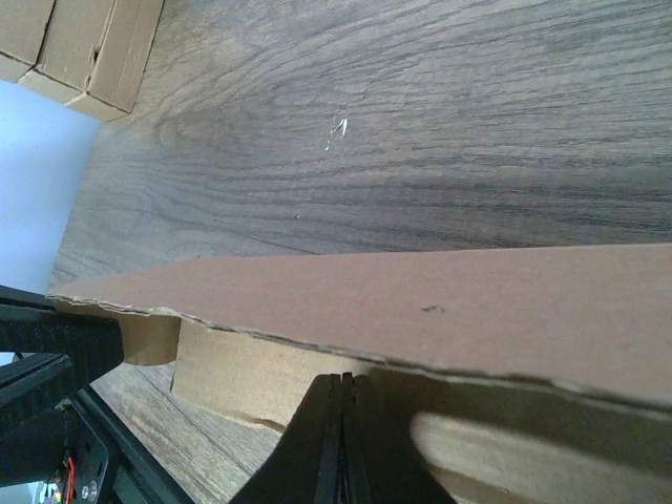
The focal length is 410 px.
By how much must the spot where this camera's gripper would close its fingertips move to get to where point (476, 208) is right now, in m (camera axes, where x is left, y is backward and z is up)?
(-0.064, -0.094, 0.055)

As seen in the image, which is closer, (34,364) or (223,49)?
(34,364)

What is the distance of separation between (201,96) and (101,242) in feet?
0.724

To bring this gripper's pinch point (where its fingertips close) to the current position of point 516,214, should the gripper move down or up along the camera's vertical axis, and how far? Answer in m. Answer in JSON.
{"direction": "up", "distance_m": 0.051}

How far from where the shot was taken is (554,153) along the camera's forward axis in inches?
6.74

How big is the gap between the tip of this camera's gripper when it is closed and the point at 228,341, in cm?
5.5

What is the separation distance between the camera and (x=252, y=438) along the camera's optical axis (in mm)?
249

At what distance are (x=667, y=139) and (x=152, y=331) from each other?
197mm

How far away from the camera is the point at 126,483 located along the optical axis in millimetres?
326

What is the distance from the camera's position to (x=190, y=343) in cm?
14.8

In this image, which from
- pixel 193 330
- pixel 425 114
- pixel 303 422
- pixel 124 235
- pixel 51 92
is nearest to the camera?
pixel 303 422

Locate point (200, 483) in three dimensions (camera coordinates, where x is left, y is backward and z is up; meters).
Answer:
(0.089, -0.269, -0.154)

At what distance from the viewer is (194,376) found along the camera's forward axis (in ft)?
0.472

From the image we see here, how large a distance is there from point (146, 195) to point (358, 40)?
0.919ft

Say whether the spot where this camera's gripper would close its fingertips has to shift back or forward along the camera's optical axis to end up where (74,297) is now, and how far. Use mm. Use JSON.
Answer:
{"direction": "forward", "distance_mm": 33}

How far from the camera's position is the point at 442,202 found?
201 mm

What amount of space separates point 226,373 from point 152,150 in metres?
0.385

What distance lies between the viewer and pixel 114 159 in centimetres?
52.2

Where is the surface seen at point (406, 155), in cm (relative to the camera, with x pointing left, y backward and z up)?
(-3.9, -22.2, 5.2)

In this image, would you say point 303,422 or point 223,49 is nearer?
point 303,422

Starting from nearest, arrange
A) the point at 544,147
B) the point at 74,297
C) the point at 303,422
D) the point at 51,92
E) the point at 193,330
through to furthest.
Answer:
the point at 303,422
the point at 74,297
the point at 193,330
the point at 544,147
the point at 51,92

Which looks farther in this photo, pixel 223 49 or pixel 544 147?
pixel 223 49

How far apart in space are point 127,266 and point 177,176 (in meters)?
0.111

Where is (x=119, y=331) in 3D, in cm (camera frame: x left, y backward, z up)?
(7.1, -13.4, -2.6)

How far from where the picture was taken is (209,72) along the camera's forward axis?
15.79 inches

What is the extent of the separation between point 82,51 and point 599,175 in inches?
21.80

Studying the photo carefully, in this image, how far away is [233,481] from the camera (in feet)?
0.821
